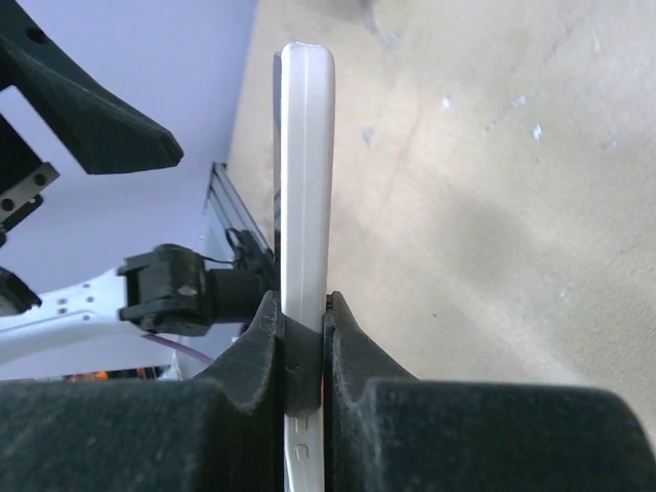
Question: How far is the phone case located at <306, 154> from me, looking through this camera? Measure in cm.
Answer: 9.5 centimetres.

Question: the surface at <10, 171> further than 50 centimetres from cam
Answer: No.

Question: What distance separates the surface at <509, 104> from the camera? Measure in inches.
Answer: 9.5 inches.

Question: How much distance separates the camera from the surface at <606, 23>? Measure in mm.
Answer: 198 millimetres.

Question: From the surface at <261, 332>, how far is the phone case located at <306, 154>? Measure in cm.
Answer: 4.2 centimetres.

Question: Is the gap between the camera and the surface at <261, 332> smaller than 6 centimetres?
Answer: No.

